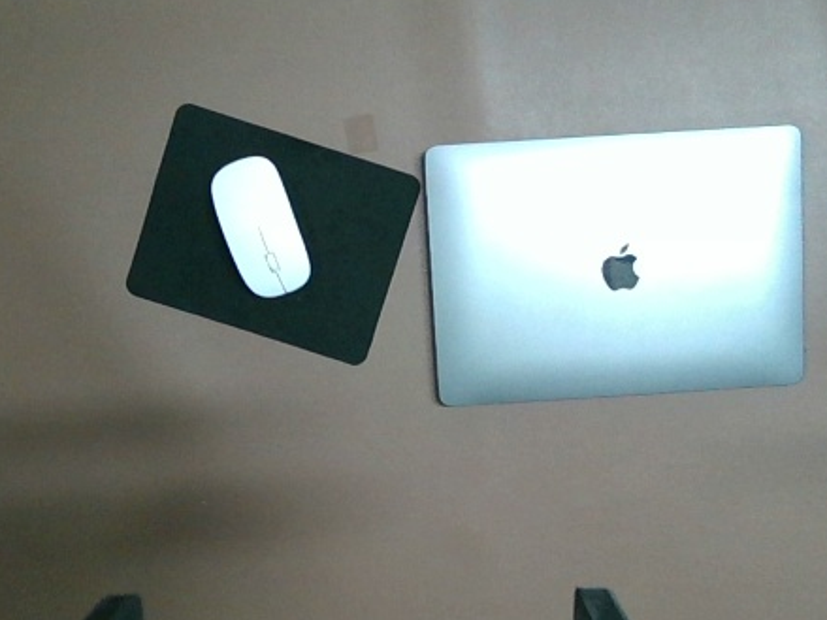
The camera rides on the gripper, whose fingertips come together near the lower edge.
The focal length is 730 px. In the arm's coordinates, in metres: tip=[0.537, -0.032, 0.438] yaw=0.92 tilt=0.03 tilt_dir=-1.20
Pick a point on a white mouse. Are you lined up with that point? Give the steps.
White mouse: pixel (262, 236)
Where the gripper would land: (405, 345)
Offset right in the picture ≈ -0.110 m
Offset up in the picture ≈ 0.091 m
Picture right, in the arm's axes = (cos(yaw), sin(yaw)) = (cos(0.92), sin(0.92)) = (0.606, 0.796)
Picture up, in the arm's axes = (-sin(yaw), cos(yaw)) = (-0.796, 0.606)
Move = offset right * picture right + offset up * picture up = -0.110 * (0.606, 0.796) + 0.091 * (-0.796, 0.606) = (-0.139, -0.032) m
Target = tip + move = (0.537, -0.032) + (-0.139, -0.032) = (0.398, -0.064) m
Distance to move = sqrt((-0.139)^2 + (-0.032)^2) = 0.143 m
Lined up (within 0.02 m)? 0.143 >= 0.02, so no
